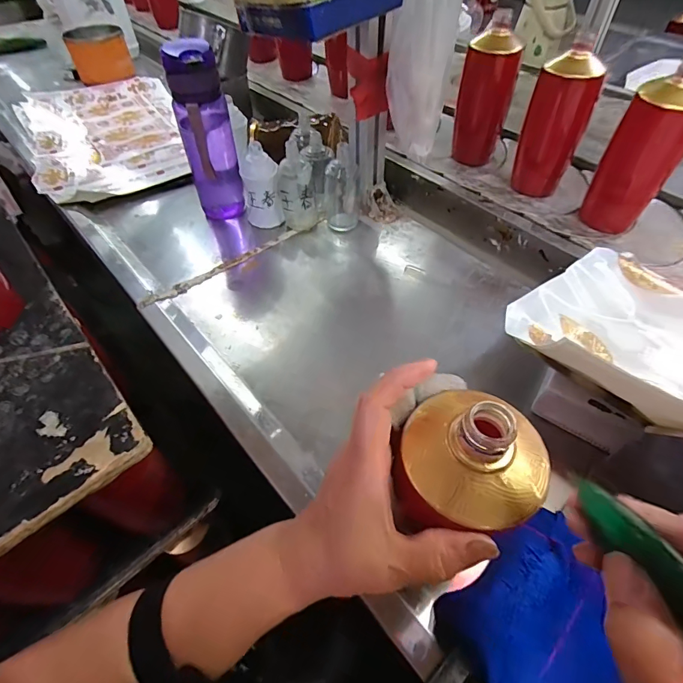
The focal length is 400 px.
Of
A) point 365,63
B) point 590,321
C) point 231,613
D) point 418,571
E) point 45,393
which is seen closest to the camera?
point 418,571

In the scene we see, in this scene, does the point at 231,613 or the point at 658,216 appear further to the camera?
the point at 658,216

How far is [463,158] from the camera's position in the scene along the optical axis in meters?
0.679

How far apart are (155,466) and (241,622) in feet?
0.765

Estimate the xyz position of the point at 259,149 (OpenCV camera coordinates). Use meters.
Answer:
(-0.114, -0.267, 0.558)

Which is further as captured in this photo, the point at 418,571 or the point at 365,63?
the point at 365,63

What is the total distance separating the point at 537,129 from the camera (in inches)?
22.40

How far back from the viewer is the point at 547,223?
576 millimetres

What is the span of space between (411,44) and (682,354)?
423mm

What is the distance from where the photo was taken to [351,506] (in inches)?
8.38

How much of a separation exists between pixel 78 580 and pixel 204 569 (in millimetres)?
268

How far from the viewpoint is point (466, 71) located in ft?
1.958

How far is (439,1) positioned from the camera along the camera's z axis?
376mm

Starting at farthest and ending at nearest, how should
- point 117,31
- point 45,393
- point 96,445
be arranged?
point 117,31 → point 45,393 → point 96,445

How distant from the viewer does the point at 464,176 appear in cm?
66.2

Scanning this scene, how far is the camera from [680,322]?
16.87 inches

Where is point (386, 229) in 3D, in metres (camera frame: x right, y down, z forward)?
(0.070, -0.176, 0.631)

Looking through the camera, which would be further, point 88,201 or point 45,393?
point 88,201

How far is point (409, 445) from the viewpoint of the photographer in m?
0.224

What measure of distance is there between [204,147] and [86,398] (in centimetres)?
35.7

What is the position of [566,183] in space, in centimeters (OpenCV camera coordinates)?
(36.7, -25.8, 65.3)

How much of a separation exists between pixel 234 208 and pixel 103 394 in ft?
1.258

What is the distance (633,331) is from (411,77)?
1.182ft
